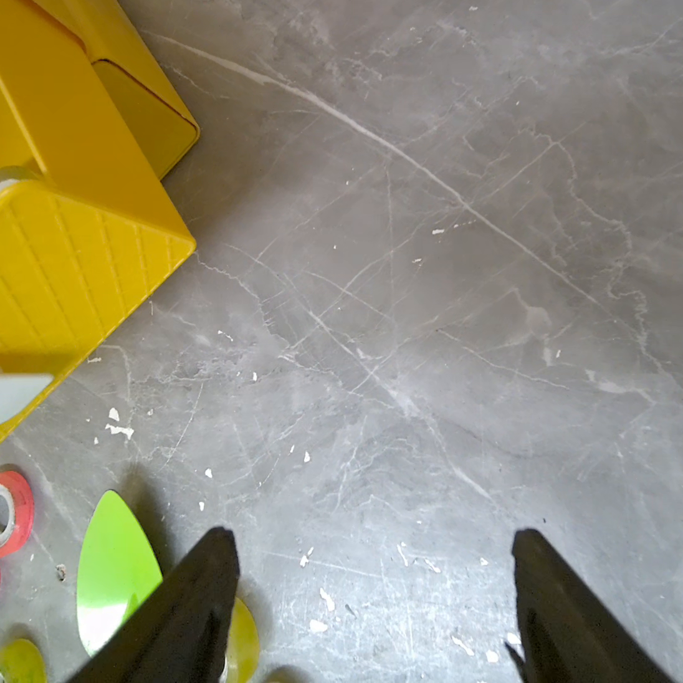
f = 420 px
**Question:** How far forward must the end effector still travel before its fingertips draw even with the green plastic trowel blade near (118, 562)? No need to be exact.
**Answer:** 10 centimetres

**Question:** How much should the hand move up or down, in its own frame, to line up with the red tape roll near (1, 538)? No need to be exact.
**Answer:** down: 17 centimetres

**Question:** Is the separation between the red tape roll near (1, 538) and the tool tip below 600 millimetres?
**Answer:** yep

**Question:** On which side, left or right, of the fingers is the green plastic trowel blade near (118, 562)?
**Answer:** left

